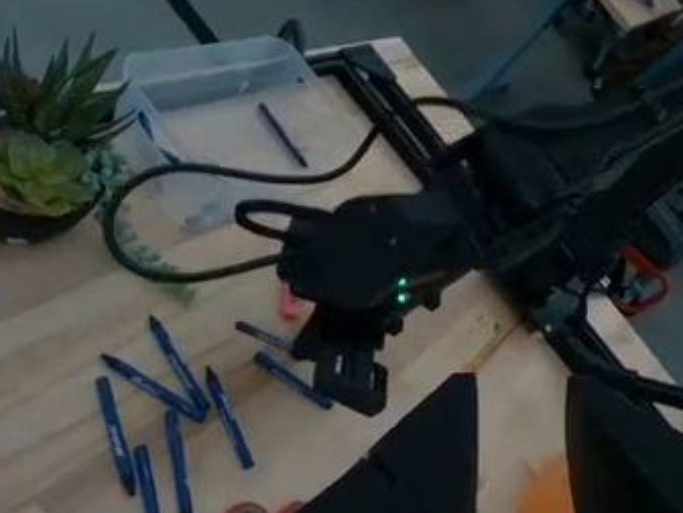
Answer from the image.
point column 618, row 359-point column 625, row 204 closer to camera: point column 625, row 204
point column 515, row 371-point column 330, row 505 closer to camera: point column 330, row 505
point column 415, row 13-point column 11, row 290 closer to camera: point column 11, row 290
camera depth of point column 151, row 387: 52.1cm
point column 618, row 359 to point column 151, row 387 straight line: 58.8cm
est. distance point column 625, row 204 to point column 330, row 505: 65.2cm
